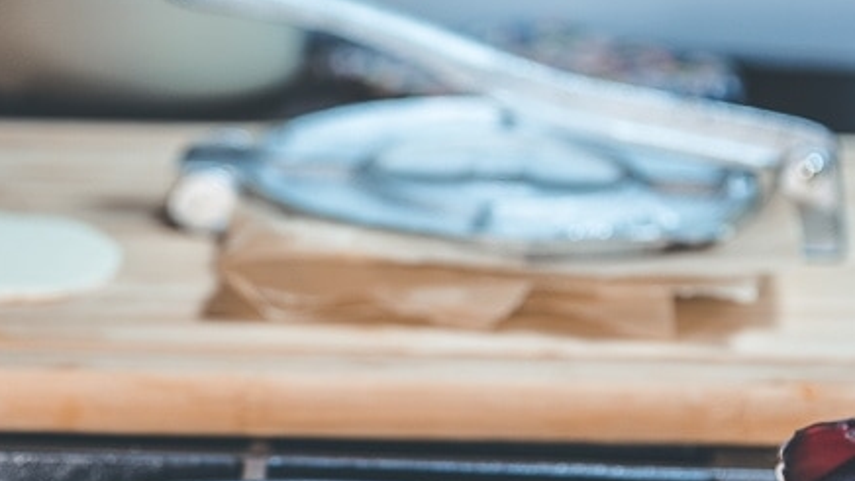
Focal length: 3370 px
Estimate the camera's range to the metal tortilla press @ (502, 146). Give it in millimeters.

1336 millimeters.

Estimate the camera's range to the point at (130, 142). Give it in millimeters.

1395 millimeters.

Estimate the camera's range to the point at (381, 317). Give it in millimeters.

1199 millimeters.

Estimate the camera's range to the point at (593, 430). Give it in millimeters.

1154 millimeters.

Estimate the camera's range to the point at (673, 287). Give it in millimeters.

1208 millimeters.

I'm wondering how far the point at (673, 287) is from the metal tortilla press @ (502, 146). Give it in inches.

5.9 inches.

